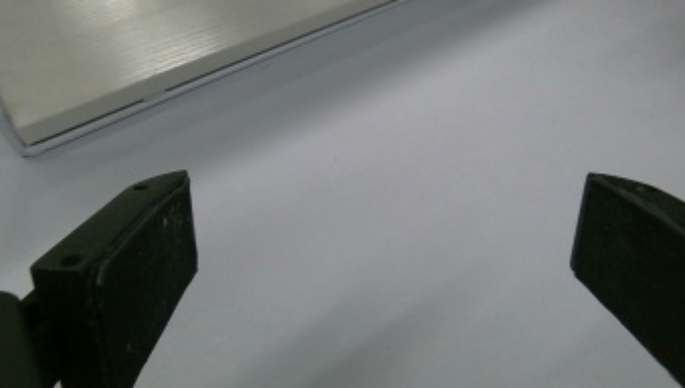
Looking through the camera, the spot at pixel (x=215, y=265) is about 15.2 cm away.
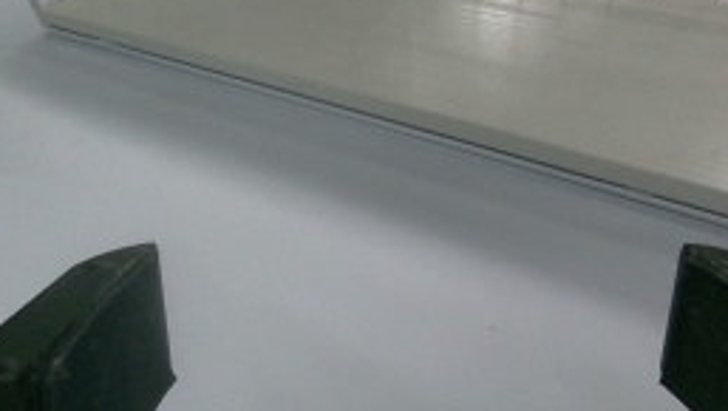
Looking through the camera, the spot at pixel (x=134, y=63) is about 33.7 cm away.
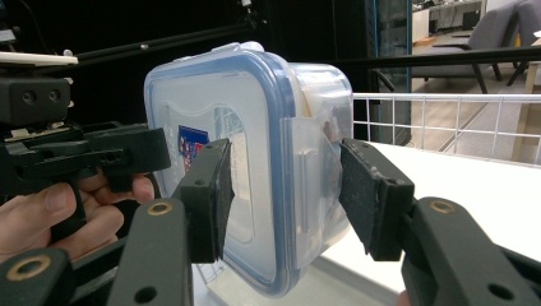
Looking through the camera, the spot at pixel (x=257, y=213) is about 10.5 cm away.
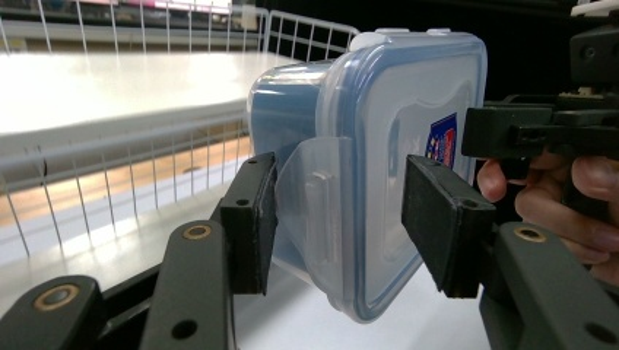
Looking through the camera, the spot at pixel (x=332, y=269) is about 11.0 cm away.
